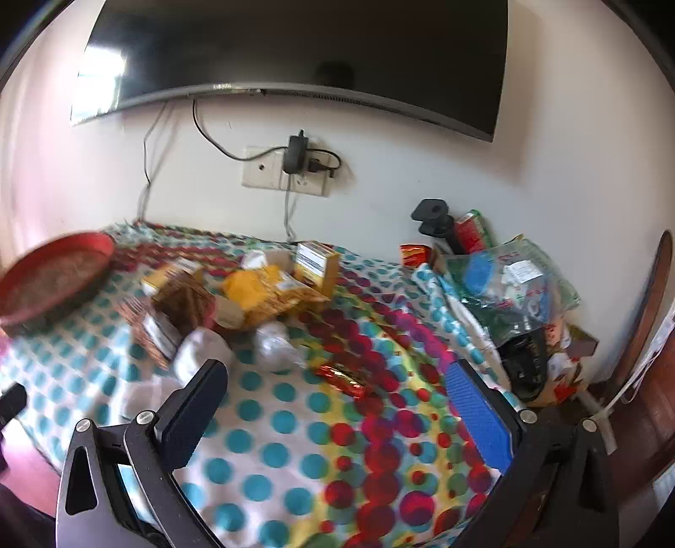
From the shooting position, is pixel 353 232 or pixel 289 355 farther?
pixel 353 232

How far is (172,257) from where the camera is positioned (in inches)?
16.47

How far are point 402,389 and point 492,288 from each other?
0.873 feet

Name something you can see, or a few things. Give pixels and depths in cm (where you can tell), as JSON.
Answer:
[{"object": "dotted cloth", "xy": [295, 422], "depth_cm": 21.1}, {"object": "round red tray", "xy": [51, 274]}, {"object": "yellow packet", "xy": [270, 295], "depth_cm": 28.7}, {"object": "plugged adapter", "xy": [295, 156], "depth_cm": 41.7}, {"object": "red-gold foil wrapper", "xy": [342, 380], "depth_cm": 24.7}, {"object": "dark television", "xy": [295, 47]}]

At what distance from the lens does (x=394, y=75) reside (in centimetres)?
30.0

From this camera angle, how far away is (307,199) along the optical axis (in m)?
0.510

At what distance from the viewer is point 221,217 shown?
0.524m

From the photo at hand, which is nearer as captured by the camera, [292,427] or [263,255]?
[292,427]

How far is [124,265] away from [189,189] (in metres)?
0.229

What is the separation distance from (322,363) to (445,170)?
1.480ft

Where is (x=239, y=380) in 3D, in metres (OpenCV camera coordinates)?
(-0.098, 0.095, 0.237)

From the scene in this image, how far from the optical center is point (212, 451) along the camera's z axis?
0.542 feet

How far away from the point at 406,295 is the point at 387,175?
0.248m

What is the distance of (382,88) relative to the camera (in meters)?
0.314

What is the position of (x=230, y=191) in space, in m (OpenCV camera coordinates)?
(-0.227, -0.203, 0.496)

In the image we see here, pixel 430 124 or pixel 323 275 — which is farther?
pixel 430 124

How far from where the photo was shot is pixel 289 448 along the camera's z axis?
18.7 centimetres

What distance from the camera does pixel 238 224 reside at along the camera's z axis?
0.535m
